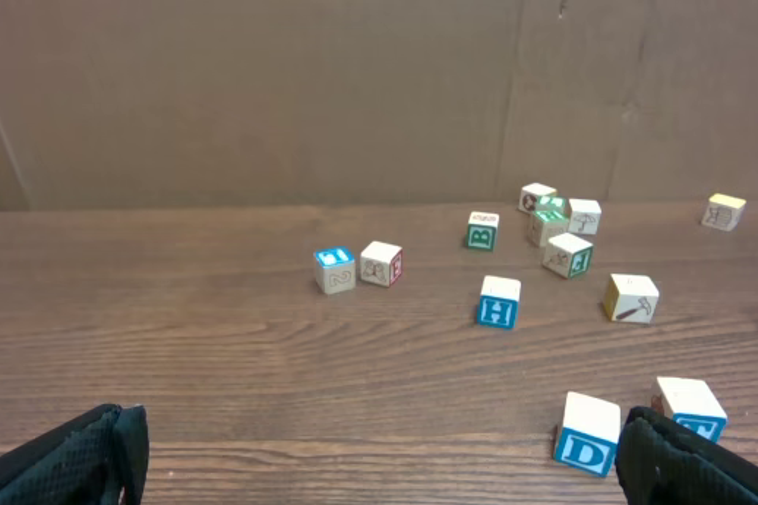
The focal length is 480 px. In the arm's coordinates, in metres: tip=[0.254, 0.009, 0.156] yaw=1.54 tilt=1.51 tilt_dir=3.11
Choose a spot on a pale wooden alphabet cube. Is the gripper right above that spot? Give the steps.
Pale wooden alphabet cube: pixel (687, 403)
Going straight down, the gripper lands: below the picture
Offset right in the picture ≈ 0.191 m
Offset up in the picture ≈ 0.137 m
Picture right, in the arm's axes = (cos(yaw), sin(yaw)) = (cos(1.54), sin(1.54)) = (0.031, 1.000)
Picture up, in the arm's axes = (-sin(yaw), cos(yaw)) = (-1.000, 0.031)
Move = offset right × picture right + offset up × picture up = 0.191 × (0.031, 1.000) + 0.137 × (-1.000, 0.031) = (-0.131, 0.195) m
Goal = tip + move = (0.254, 0.009) + (-0.131, 0.195) = (0.123, 0.204) m
Length of the move = √((-0.131)² + 0.195²) = 0.235 m
Lined up (within 0.02 m)? 0.235 ≥ 0.02, so no
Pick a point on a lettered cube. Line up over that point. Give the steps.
Lettered cube: pixel (588, 432)
Going straight down, the gripper lands: below the picture
Offset right in the picture ≈ 0.123 m
Offset up in the picture ≈ 0.116 m
Picture right, in the arm's axes = (cos(yaw), sin(yaw)) = (cos(1.54), sin(1.54)) = (0.031, 1.000)
Picture up, in the arm's axes = (-sin(yaw), cos(yaw)) = (-1.000, 0.031)
Move = offset right × picture right + offset up × picture up = 0.123 × (0.031, 1.000) + 0.116 × (-1.000, 0.031) = (-0.112, 0.127) m
Goal = tip + move = (0.254, 0.009) + (-0.112, 0.127) = (0.142, 0.136) m
Length of the move = √((-0.112)² + 0.127²) = 0.169 m
Lined up to begin with (within 0.02 m)? 0.169 ≥ 0.02, so no
